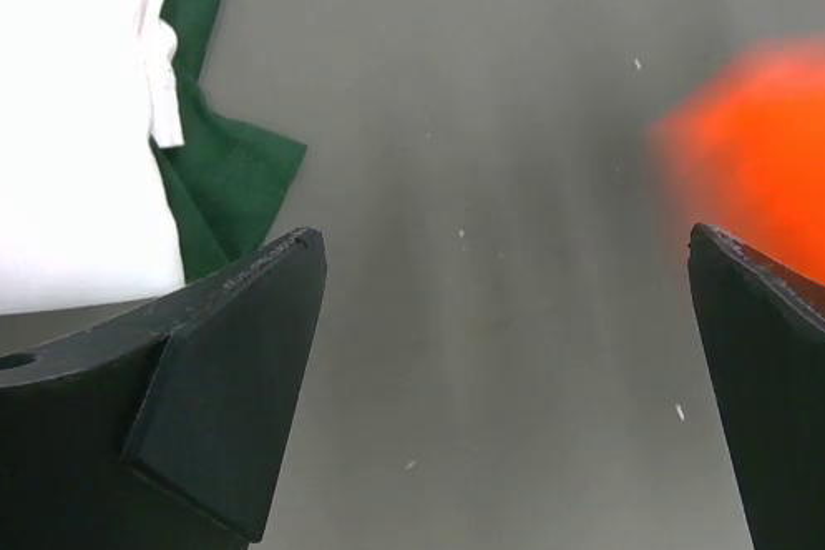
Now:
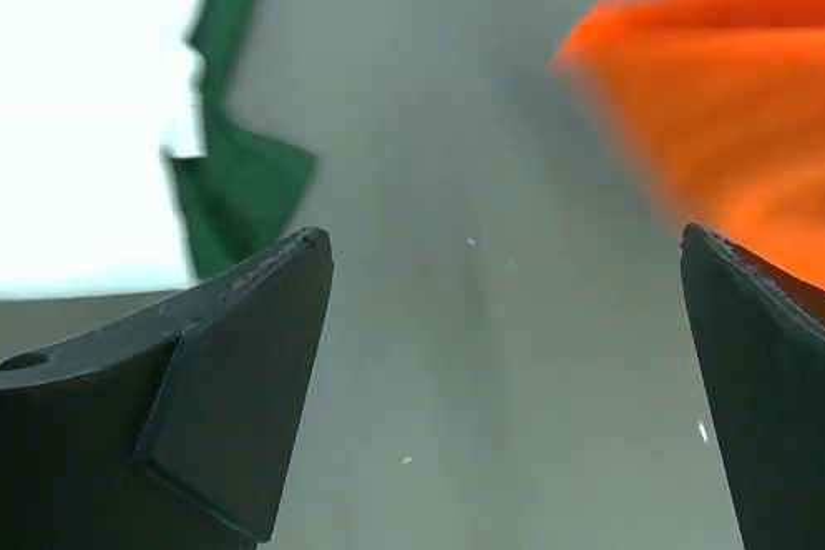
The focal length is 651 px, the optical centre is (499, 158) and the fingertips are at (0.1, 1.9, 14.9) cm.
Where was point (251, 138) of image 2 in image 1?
[234, 126]
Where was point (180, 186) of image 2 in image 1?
[164, 177]
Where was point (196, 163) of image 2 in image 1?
[175, 153]
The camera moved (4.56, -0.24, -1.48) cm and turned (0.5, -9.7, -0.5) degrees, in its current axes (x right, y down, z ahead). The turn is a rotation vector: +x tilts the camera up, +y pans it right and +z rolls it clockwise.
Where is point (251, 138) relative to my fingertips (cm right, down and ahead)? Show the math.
Same point in image 1: (234, 126)
Lens distortion: small
Corrected for the turn = (234, 126) rotated by (-0.5, 9.7, 0.5) degrees = (356, 131)
Parallax in x = 356 − 251 = 105 px
Pixels from centre = 356 − 499 = -143 px
Depth = (focal length × move right − pixels from centre × move ahead) / parallax = (651 × 4.56 − (-143) × (-1.48)) / 105 = (2968.56 − 211.64) / 105 = 2756.92 / 105 = 26.3 cm
Right of the camera = (x − centre x) × depth / focal length = (251 − 499) × 26.3 / 651 = -10.0 cm
Down from the camera = (y − centre y) × depth / focal length = (138 − 158) × 26.3 / 651 = -0.8 cm
From the fingertips = (right, down, depth) − fingertips = (-10.0, -0.8, 26.3) − (0.1, 1.9, 14.9) = (-10.1, -2.7, 11.4) cm
Is that point where the fingertips would close? no
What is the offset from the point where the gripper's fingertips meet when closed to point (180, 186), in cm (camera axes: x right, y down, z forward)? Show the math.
Same point in image 1: (164, 177)
Lens distortion: small
Corrected for the turn = (164, 177) rotated by (-0.5, 9.7, 0.5) degrees = (293, 179)
Parallax in x = 293 − 180 = 113 px
Pixels from centre = 293 − 499 = -206 px
Depth = (focal length × move right − pixels from centre × move ahead) / parallax = (651 × 4.56 − (-206) × (-1.48)) / 113 = (2968.56 − 304.88) / 113 = 2663.68 / 113 = 23.6 cm
Right of the camera ≈ -11.7 cm
Down from the camera ≈ 1.0 cm
From the fingertips = (right, down, depth) − fingertips = (-11.7, 1.0, 23.6) − (0.1, 1.9, 14.9) = (-11.8, -0.9, 8.7) cm
Is that point where the fingertips would close? no
